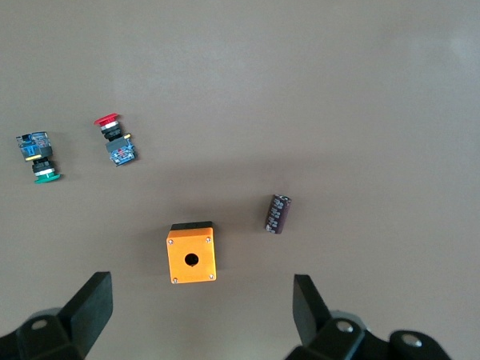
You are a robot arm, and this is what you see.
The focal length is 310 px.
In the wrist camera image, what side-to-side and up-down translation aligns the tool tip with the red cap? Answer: 0.168m to the left and 0.099m up.
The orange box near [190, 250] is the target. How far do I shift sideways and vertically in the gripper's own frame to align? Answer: You'd move 0.042m to the left and 0.104m down.
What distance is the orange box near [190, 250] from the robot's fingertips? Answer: My estimate: 0.333m.
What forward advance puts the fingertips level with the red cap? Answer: 0.326m from the fingertips.
